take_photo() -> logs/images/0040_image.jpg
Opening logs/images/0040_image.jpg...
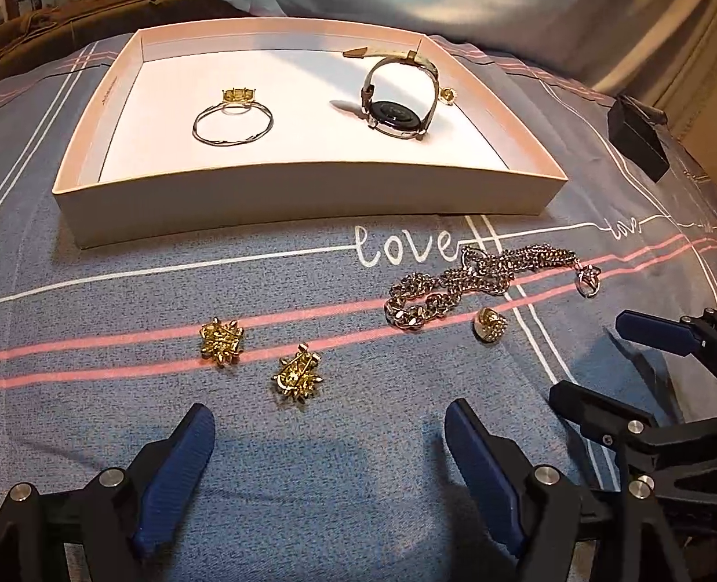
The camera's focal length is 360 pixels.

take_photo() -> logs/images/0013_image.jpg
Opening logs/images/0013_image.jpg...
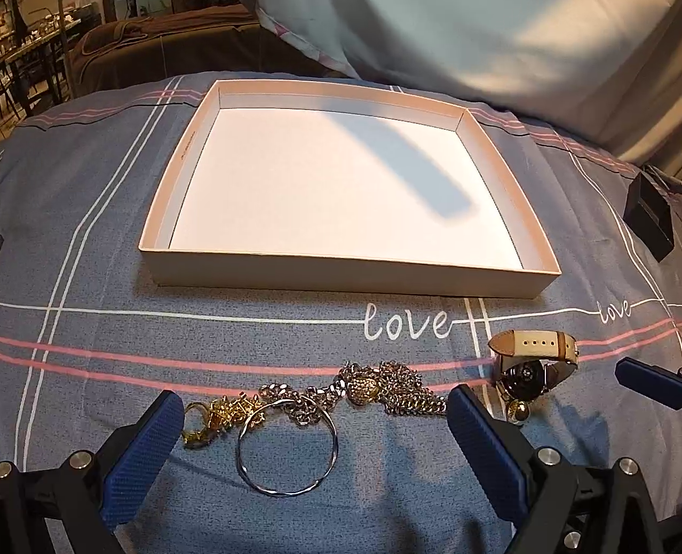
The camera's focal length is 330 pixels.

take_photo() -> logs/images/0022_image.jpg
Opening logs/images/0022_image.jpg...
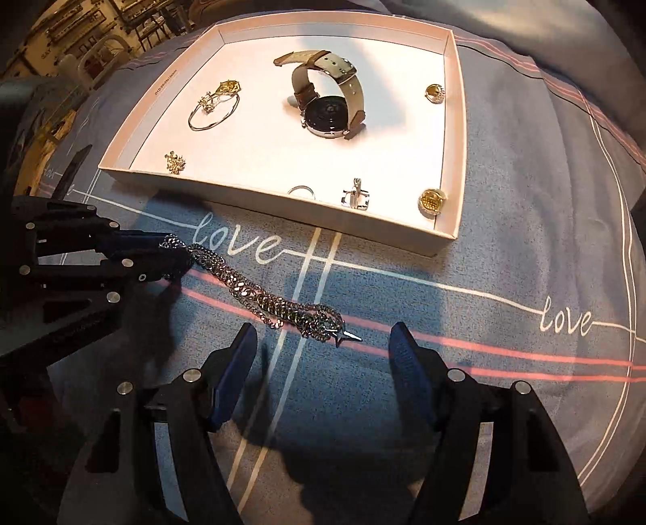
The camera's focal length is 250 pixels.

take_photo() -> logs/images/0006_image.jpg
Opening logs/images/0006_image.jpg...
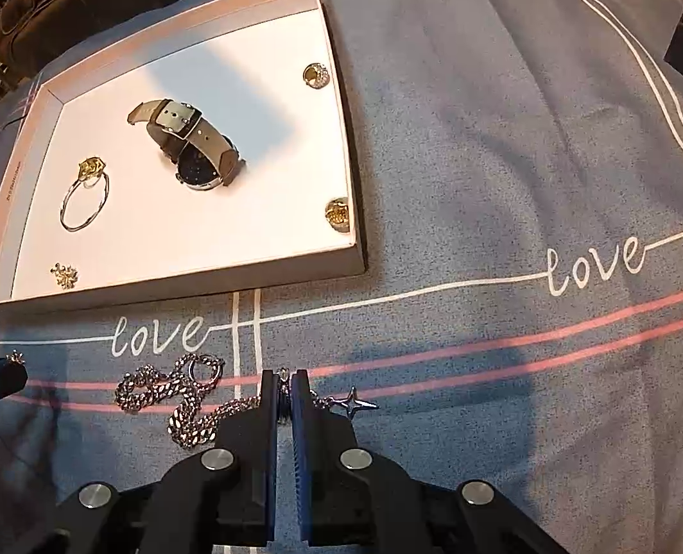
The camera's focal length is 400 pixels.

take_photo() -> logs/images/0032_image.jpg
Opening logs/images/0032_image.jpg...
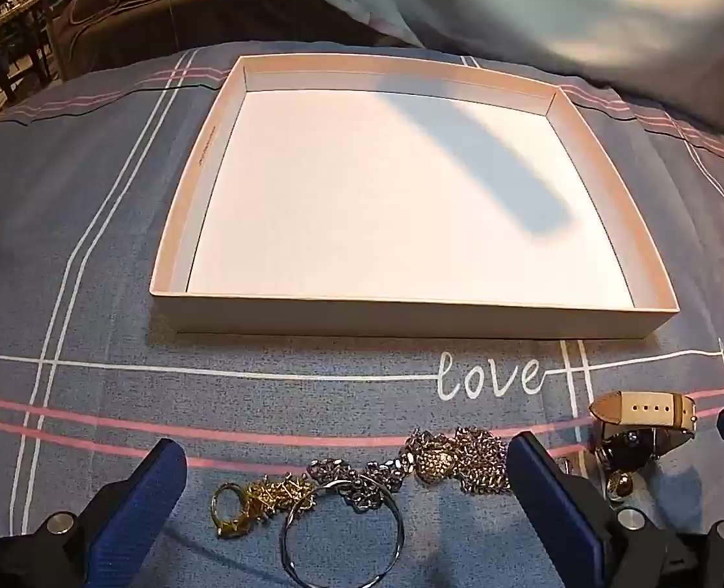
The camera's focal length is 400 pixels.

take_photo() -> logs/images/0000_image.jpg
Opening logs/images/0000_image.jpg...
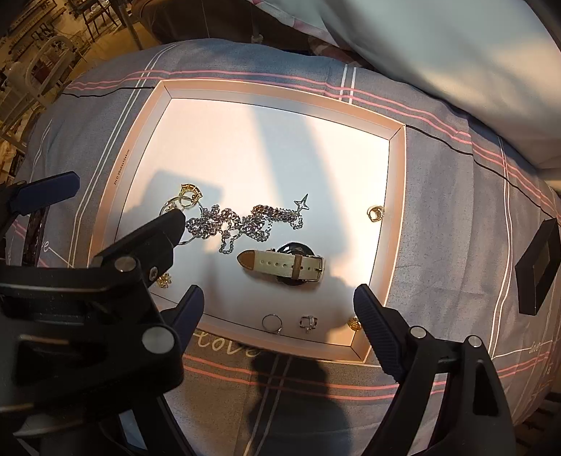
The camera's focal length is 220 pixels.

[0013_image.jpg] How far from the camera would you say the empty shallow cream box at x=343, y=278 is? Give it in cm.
19.7 cm
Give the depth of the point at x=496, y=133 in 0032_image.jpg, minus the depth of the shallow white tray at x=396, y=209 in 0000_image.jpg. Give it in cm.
11.6 cm
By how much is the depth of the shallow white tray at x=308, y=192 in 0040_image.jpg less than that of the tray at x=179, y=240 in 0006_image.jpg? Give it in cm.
6.7 cm
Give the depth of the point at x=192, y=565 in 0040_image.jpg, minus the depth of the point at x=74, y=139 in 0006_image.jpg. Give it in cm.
-20.7 cm
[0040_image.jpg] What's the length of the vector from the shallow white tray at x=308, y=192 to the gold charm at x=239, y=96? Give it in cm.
11.8 cm
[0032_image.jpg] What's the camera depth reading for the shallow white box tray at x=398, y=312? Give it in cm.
17.9 cm
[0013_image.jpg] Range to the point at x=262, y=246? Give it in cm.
21.9 cm
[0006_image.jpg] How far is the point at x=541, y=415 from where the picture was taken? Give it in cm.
15.7 cm
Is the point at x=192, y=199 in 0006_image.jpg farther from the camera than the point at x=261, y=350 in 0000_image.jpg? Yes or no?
Yes
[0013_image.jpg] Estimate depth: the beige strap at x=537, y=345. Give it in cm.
16.0 cm
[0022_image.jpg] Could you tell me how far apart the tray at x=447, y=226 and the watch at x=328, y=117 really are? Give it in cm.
11.0 cm
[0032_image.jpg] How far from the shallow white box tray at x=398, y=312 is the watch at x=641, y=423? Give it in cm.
12.5 cm
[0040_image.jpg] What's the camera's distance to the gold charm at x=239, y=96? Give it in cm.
20.8 cm
